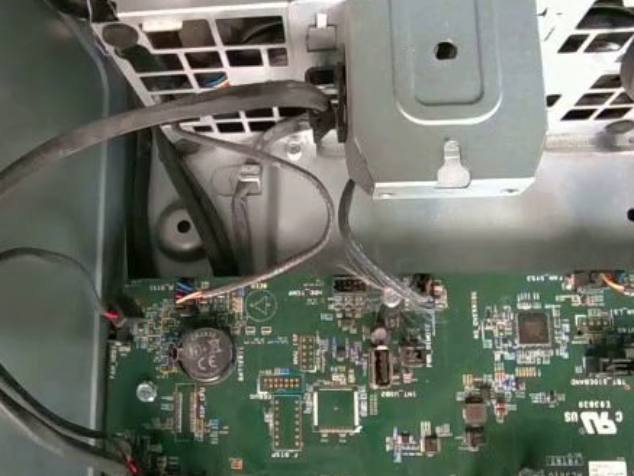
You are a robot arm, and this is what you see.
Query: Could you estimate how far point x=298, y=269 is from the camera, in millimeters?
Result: 234mm.
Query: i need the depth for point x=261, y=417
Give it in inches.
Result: 8.2in.
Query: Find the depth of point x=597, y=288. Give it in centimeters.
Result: 21.8cm.
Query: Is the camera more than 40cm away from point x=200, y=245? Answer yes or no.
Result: No.
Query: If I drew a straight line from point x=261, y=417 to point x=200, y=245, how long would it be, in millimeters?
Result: 75mm.
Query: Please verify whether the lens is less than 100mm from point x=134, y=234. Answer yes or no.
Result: No.
